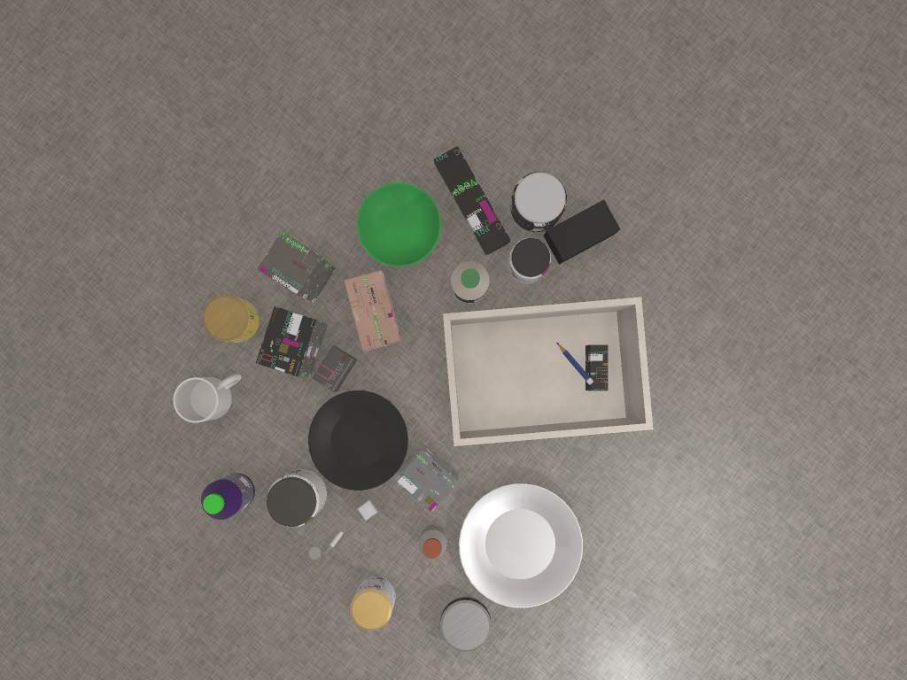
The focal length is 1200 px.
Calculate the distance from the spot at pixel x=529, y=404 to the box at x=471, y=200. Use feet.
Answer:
1.2
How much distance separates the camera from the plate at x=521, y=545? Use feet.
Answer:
6.6
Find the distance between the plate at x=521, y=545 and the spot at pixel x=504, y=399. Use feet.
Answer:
0.8
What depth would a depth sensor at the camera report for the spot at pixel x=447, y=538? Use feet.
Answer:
6.6
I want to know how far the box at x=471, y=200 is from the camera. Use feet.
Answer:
6.5
